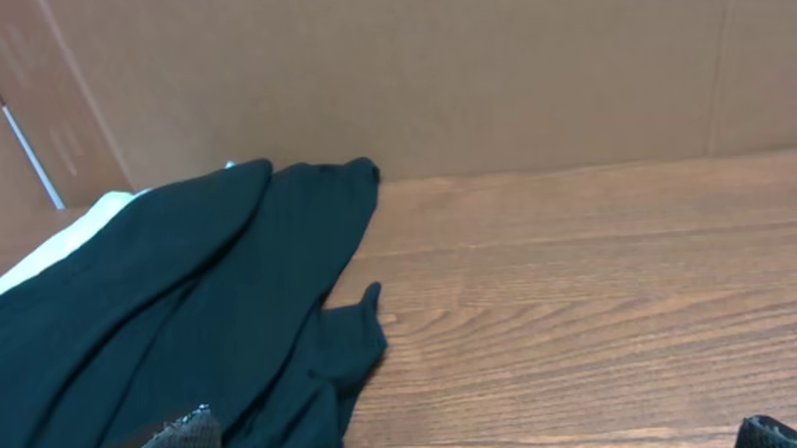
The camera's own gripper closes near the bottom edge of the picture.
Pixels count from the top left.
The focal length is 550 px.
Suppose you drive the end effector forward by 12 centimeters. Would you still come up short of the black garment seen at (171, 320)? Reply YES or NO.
YES
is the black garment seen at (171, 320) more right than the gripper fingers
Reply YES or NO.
NO
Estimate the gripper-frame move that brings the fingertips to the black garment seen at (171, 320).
left by 21.3 centimeters, down by 13.9 centimeters, forward by 24.0 centimeters
